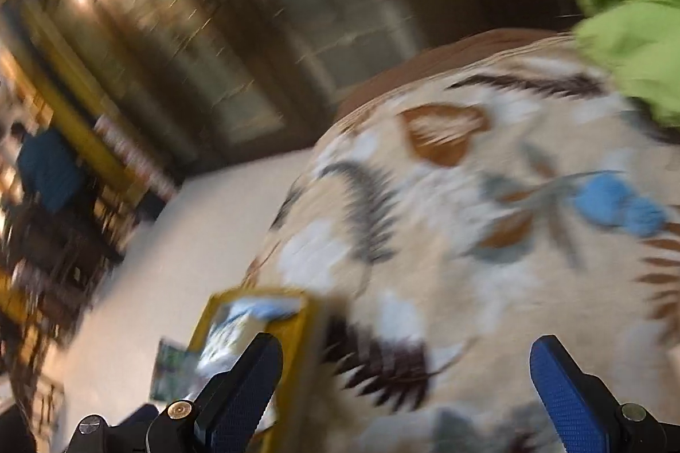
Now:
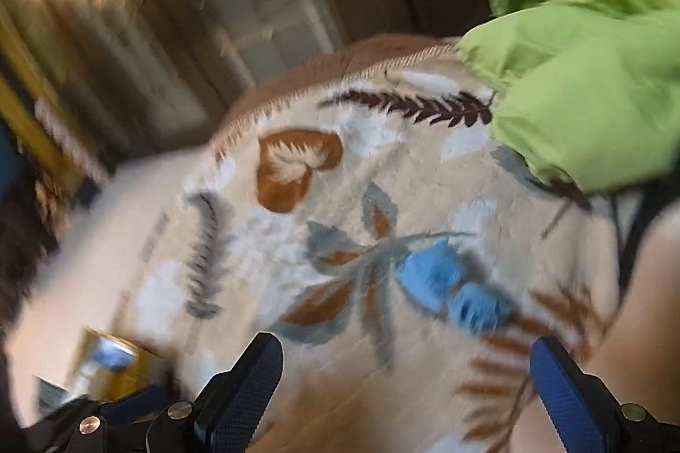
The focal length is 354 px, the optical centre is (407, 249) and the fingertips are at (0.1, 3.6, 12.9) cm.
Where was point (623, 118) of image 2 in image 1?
out of view
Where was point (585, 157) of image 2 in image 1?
out of view
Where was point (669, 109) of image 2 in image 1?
out of view
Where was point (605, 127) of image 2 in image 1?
out of view
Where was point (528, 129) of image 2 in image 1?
[660, 88]
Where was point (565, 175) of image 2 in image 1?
out of view
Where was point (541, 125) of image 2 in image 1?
[670, 84]
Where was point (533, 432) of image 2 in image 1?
out of view
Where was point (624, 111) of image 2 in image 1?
out of view
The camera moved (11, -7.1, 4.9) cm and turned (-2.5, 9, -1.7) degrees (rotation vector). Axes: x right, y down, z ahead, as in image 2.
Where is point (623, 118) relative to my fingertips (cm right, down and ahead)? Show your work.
Same point in image 1: out of view, so can't triangulate
Estimated depth ≈ 17.3 cm
Right of the camera ≈ 13.0 cm
Down from the camera ≈ -7.8 cm
From the fingertips = (right, down, depth) − fingertips = (13.0, -7.8, 17.3) − (0.1, 3.6, 12.9) = (12.9, -11.4, 4.4) cm
Would closing now pinch that exact spot? no
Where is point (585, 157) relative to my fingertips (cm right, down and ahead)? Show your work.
Same point in image 1: out of view, so can't triangulate
Estimated depth ≈ 19.5 cm
Right of the camera ≈ 11.0 cm
Down from the camera ≈ -5.7 cm
From the fingertips = (right, down, depth) − fingertips = (11.0, -5.7, 19.5) − (0.1, 3.6, 12.9) = (10.9, -9.3, 6.6) cm
Would closing now pinch that exact spot? no
